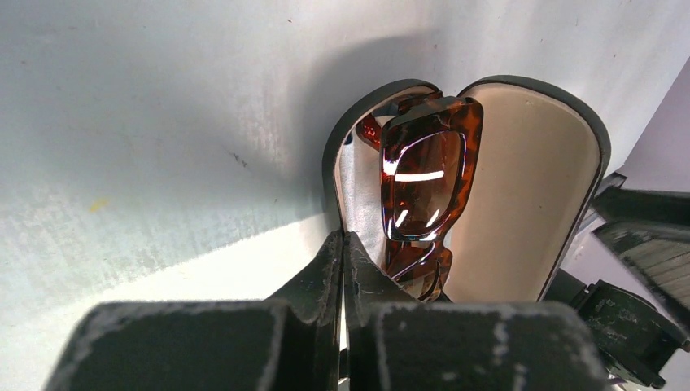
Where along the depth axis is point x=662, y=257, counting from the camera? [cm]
14.9
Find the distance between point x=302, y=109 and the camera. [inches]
4.9
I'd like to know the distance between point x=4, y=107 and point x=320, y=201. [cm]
10.4
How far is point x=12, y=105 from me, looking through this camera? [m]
0.078
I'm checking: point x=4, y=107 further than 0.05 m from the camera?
Yes
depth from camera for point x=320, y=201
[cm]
15.6
